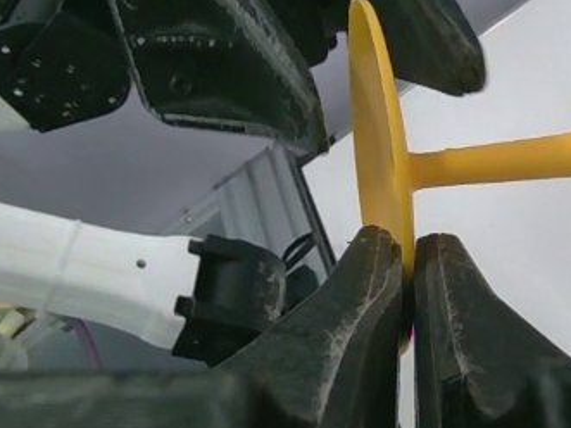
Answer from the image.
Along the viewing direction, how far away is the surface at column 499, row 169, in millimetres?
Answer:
155 mm
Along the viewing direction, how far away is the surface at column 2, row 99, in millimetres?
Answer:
356 mm
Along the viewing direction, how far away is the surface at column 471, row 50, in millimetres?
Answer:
167 mm
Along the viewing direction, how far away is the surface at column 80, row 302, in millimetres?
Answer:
520 mm
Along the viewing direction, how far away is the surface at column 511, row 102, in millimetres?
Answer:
657 mm
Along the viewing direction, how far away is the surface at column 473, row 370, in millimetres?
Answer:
78 mm
